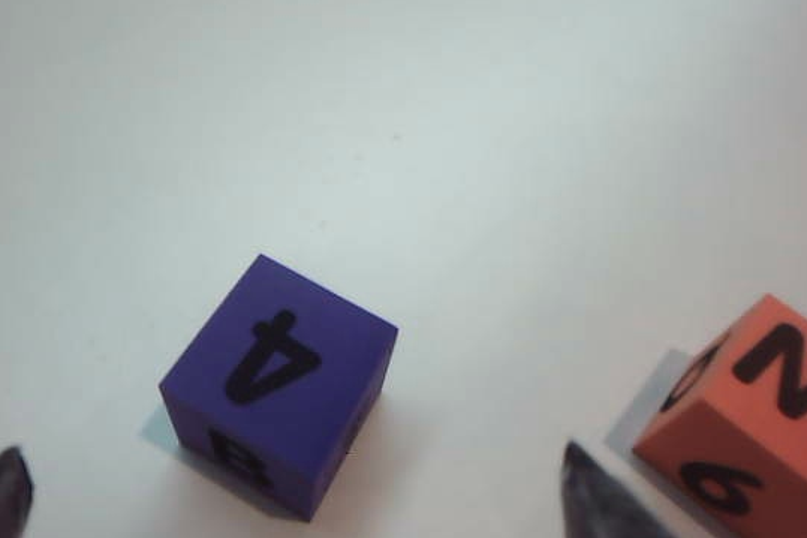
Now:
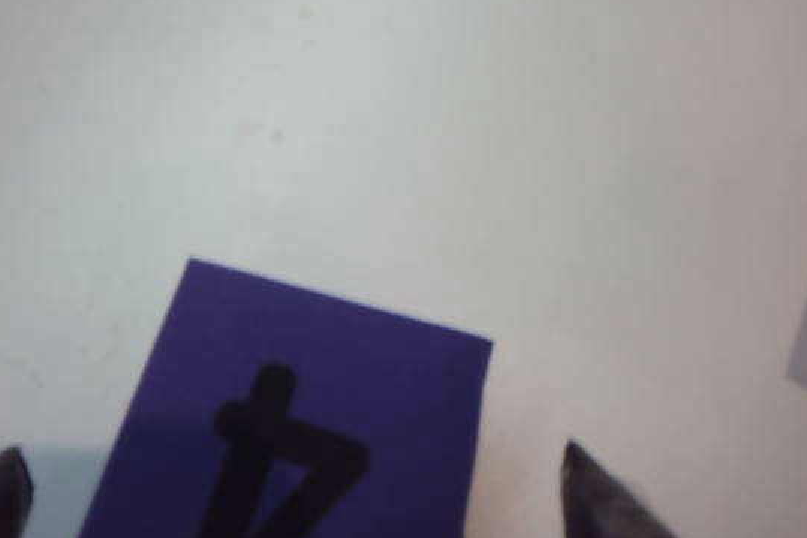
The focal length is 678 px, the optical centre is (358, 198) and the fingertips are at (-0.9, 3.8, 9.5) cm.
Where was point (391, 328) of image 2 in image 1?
[348, 309]
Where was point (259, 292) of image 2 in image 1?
[288, 277]
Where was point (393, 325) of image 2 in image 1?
[349, 308]
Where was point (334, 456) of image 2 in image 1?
[304, 357]
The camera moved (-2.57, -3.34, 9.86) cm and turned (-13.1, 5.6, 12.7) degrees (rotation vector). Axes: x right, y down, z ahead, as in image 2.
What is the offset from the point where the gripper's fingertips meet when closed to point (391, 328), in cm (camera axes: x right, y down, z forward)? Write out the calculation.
Same point in image 1: (348, 309)
Lens distortion: small
Corrected for the turn = (348, 309) rotated by (13.1, -5.6, -12.7) degrees = (290, 161)
Shift in y = 161 − 328 = -167 px
Pixels from centre = 161 − 198 = -37 px
Depth = (focal length × move down − pixels from centre × move ahead) / shift = (678 × (-3.34) − (-37) × 9.86) / (-167) = (-2264.52 − (-364.82)) / (-167) = -1899.7 / (-167) = 11.4 cm
Right of the camera = (x − centre x) × depth / focal length = (391 − 358) × 11.4 / 678 = 0.6 cm
Down from the camera = (y − centre y) × depth / focal length = (328 − 198) × 11.4 / 678 = 2.2 cm
Offset = (right, down, depth) − fingertips = (0.6, 2.2, 11.4) − (-0.9, 3.8, 9.5) = (1.5, -1.6, 1.9) cm
Between the fingers? no
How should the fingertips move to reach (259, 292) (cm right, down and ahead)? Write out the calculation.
Same point in image 1: (288, 277)
Lens distortion: small
Corrected for the turn = (288, 277) rotated by (13.1, -5.6, -12.7) degrees = (223, 144)
Shift in y = 144 − 292 = -148 px
Pixels from centre = 144 − 198 = -54 px
Depth = (focal length × move down − pixels from centre × move ahead) / shift = (678 × (-3.34) − (-54) × 9.86) / (-148) = (-2264.52 − (-532.44)) / (-148) = -1732.08 / (-148) = 11.7 cm
Right of the camera = (x − centre x) × depth / focal length = (259 − 358) × 11.7 / 678 = -1.7 cm
Down from the camera = (y − centre y) × depth / focal length = (292 − 198) × 11.7 / 678 = 1.6 cm
Offset = (right, down, depth) − fingertips = (-1.7, 1.6, 11.7) − (-0.9, 3.8, 9.5) = (-0.8, -2.2, 2.2) cm
Between the fingers? no
